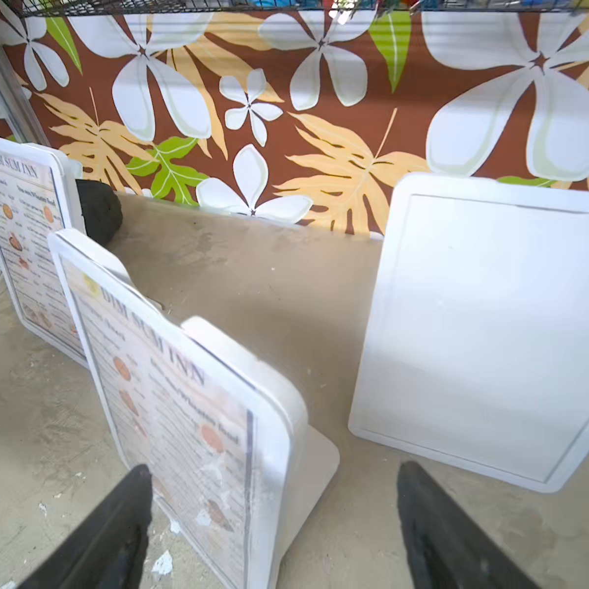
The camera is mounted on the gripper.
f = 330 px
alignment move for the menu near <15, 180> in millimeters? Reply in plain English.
238 mm left and 40 mm up, then it's aligned.
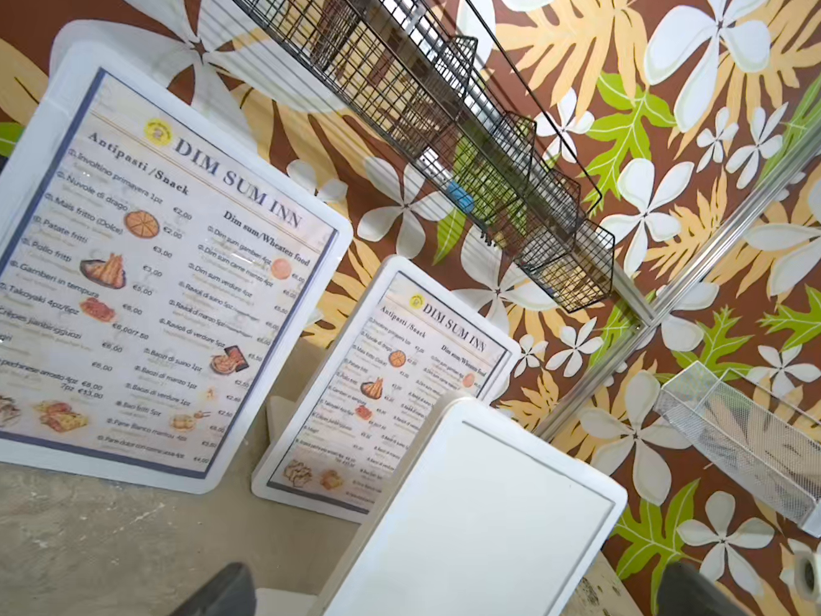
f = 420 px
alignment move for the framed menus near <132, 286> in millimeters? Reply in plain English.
197 mm left and 6 mm up, then it's aligned.
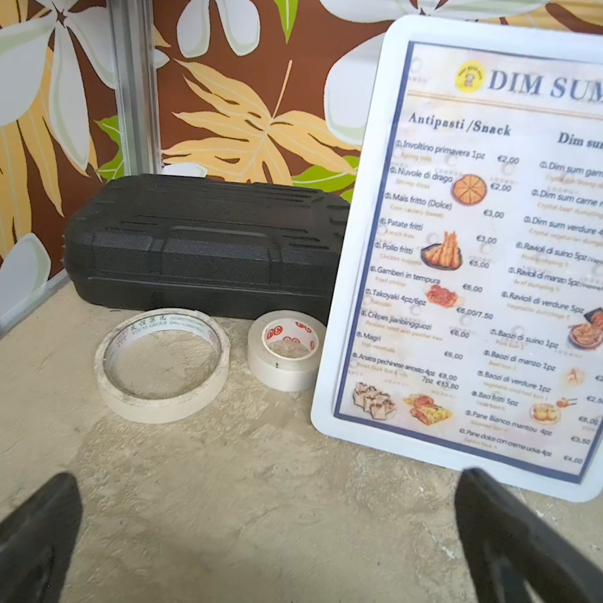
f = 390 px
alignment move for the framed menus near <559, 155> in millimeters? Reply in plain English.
136 mm right and 53 mm up, then it's aligned.
